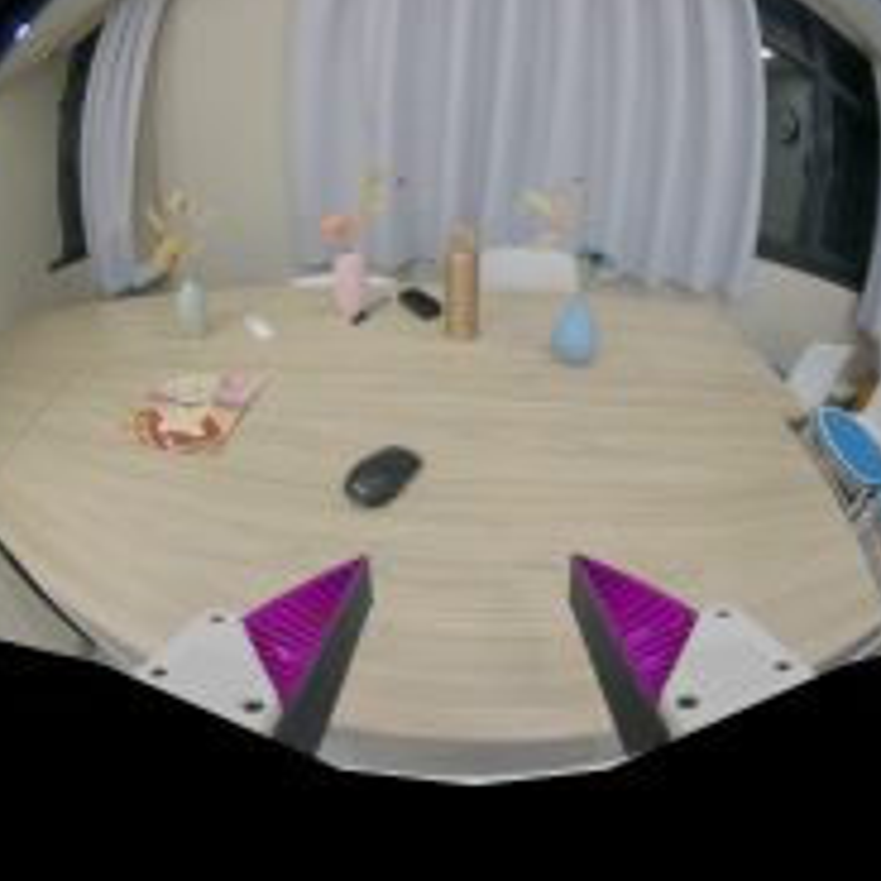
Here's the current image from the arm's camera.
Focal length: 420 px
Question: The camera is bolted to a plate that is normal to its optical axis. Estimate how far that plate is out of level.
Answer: 49°

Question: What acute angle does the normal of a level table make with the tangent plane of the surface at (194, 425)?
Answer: 89°

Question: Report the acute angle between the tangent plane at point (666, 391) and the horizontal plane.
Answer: 0°

